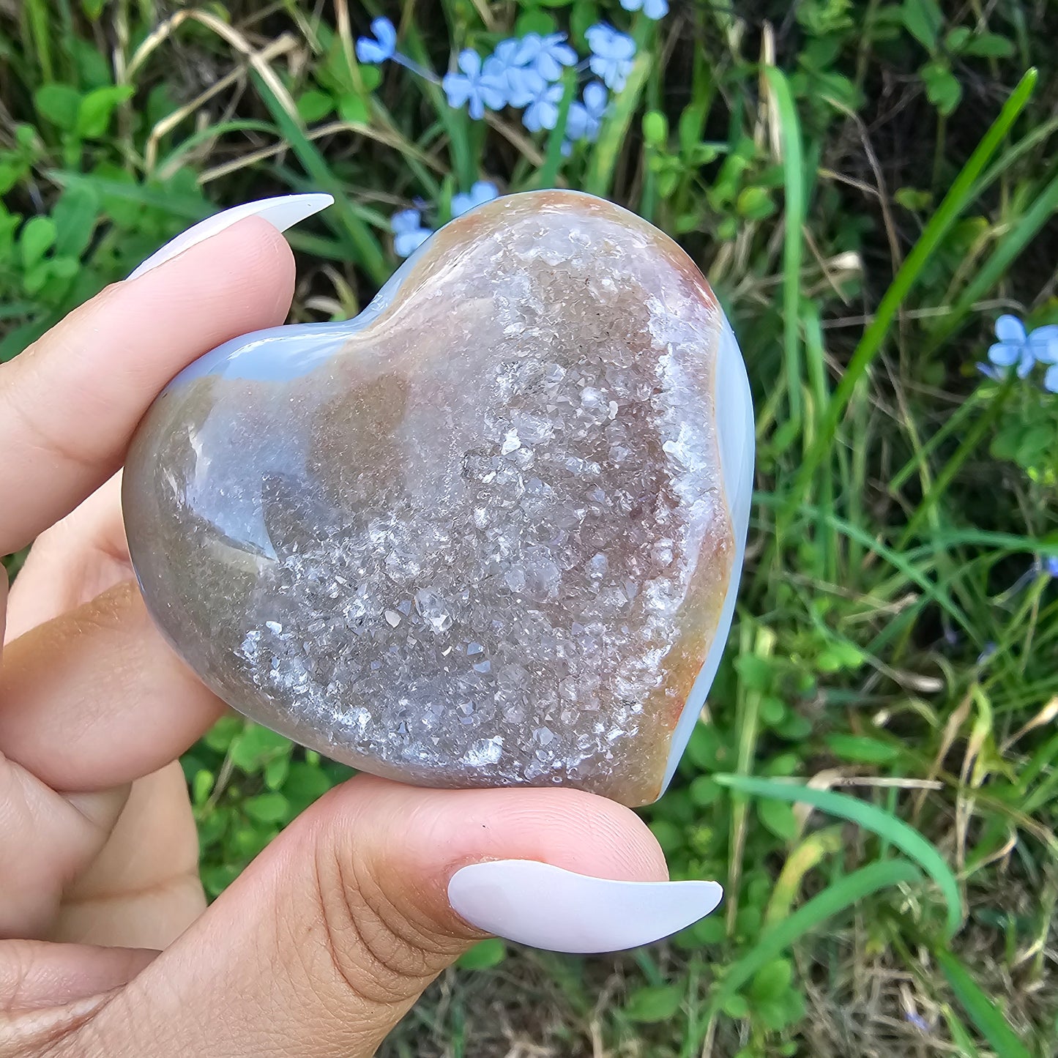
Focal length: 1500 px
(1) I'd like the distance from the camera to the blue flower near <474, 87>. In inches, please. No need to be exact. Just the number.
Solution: 20
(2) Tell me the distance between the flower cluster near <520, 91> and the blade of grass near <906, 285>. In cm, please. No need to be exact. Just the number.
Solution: 14
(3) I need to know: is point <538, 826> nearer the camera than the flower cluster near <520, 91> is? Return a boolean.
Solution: true
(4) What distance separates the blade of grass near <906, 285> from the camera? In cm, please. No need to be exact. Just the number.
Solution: 46
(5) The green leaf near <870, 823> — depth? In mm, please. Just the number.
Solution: 468
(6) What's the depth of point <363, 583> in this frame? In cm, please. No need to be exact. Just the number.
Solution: 38
